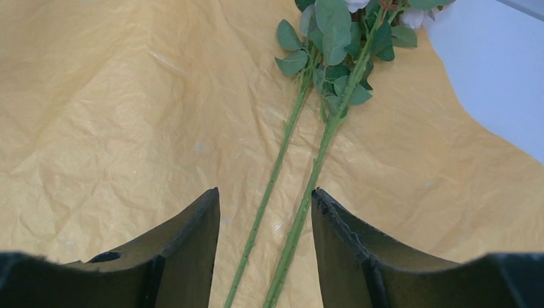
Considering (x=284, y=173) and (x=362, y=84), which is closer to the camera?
(x=284, y=173)

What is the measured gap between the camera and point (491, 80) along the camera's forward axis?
0.422 m

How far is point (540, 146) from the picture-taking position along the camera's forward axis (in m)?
0.406

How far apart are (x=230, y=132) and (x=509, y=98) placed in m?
0.363

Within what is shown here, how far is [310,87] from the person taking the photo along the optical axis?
0.364m

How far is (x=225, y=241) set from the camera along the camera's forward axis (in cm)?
30.1

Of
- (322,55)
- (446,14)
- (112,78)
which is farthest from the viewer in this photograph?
(446,14)

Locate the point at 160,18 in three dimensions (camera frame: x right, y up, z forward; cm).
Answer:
(-11.8, 14.2, 34.1)

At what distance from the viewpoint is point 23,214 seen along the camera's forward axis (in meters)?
0.268

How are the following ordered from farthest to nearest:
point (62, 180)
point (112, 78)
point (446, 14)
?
point (446, 14) → point (112, 78) → point (62, 180)

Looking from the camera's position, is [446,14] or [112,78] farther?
[446,14]

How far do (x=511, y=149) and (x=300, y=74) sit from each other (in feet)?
0.771

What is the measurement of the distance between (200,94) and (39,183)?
0.541ft

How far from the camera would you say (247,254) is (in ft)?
0.984

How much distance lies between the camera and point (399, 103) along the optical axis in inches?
15.00

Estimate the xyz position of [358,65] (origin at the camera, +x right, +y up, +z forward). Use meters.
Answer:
(0.087, 0.090, 0.331)

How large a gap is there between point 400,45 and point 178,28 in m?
0.264

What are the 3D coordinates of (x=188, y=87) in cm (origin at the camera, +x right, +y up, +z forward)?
(-8.6, 6.9, 33.6)

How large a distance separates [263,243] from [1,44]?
0.319m

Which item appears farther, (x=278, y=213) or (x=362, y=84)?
(x=362, y=84)

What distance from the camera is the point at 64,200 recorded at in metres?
0.278

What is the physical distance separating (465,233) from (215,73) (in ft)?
0.960

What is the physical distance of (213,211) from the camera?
0.413 feet
